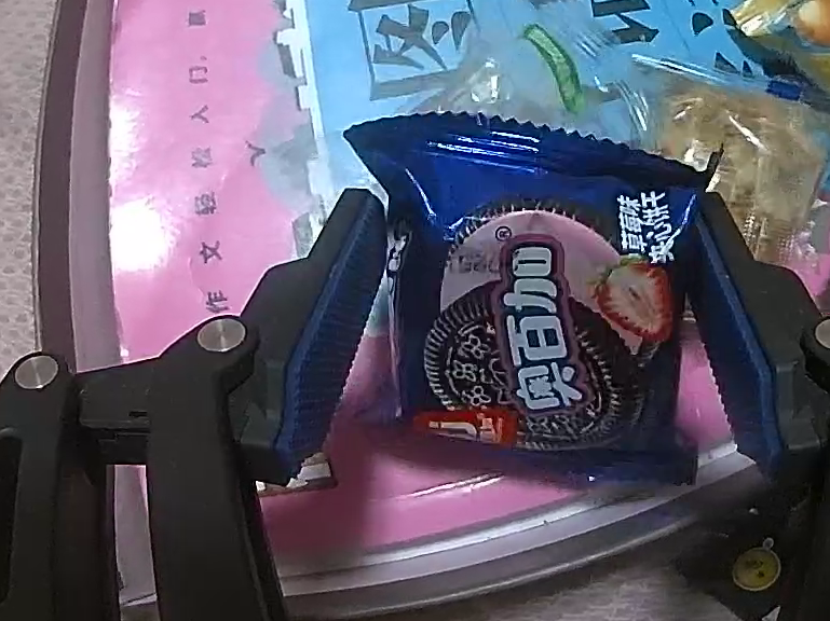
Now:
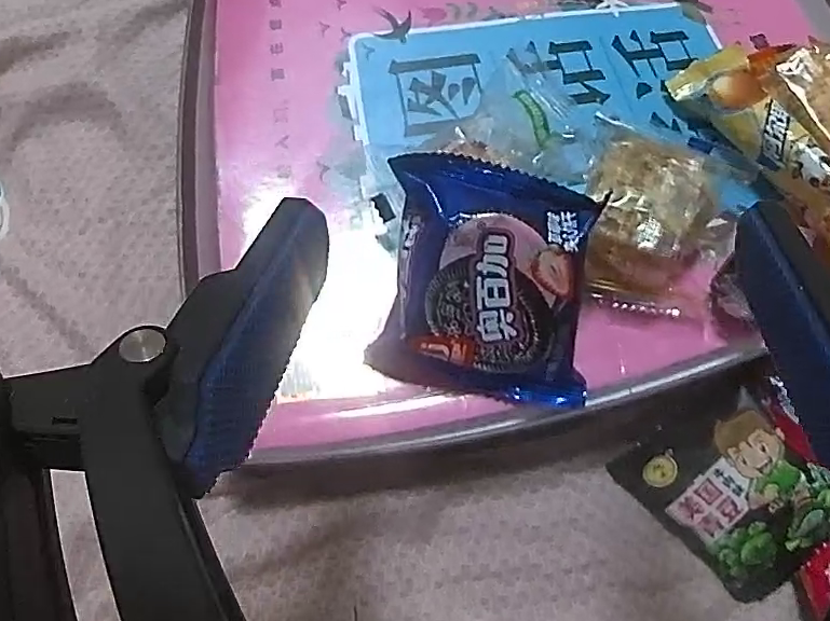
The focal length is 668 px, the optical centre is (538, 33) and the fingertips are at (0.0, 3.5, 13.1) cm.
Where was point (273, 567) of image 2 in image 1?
out of view
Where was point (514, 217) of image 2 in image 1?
[559, 213]
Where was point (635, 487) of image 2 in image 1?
[724, 593]
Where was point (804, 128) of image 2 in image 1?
out of view
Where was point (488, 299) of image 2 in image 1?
[530, 348]
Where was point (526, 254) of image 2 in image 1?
[585, 274]
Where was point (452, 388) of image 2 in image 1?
[487, 474]
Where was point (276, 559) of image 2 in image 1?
out of view
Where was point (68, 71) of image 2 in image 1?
out of view
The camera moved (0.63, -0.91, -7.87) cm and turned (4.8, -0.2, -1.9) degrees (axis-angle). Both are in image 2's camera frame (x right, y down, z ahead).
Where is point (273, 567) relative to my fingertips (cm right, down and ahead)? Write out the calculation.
In image 1: out of view, so can't triangulate
Depth ~ 13.5 cm
Right of the camera ~ -7.6 cm
Down from the camera ~ 15.5 cm
Offset = (right, down, depth) - fingertips = (-7.6, 15.5, 13.5) - (0.0, 3.5, 13.1) = (-7.6, 12.0, 0.4) cm
Between the fingers? no
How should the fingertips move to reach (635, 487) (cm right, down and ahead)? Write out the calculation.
In image 1: (724, 593)
Lens distortion: too large to triangulate
Depth ~ 17.4 cm
Right of the camera ~ 3.1 cm
Down from the camera ~ 14.4 cm
Offset = (right, down, depth) - fingertips = (3.1, 14.4, 17.4) - (0.0, 3.5, 13.1) = (3.1, 10.9, 4.3) cm
Between the fingers? no
